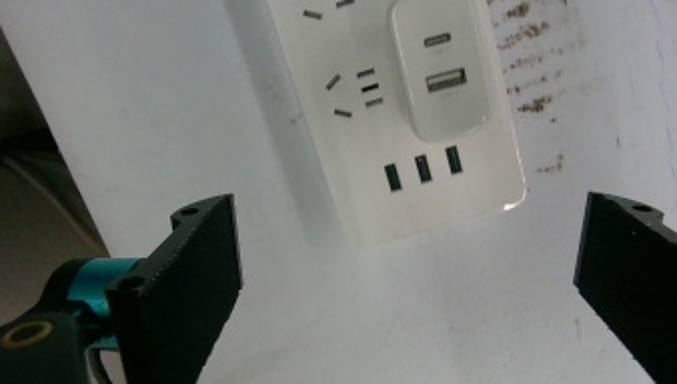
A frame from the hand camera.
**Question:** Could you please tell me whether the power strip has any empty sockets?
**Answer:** Yes, it does.

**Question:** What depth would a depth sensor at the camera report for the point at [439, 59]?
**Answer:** Roughly 0.179 m from the viewpoint.

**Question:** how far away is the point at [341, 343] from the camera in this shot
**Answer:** Somewhere near 0.249 m.

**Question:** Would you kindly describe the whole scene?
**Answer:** A white power strip lies on a pale, slightly stained surface, with a white adapter plugged into it. Dark gripper jaws reach in from the left and right, and a teal part is visible on the left one. A darker area can be seen beyond the edge of the surface at the far left.

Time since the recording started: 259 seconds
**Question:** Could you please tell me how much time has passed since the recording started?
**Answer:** It has been 259 seconds since the recording started.

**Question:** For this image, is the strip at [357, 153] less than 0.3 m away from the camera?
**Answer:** Yes

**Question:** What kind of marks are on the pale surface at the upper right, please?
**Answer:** Brownish smudges and specks

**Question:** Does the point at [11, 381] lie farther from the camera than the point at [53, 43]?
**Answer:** No

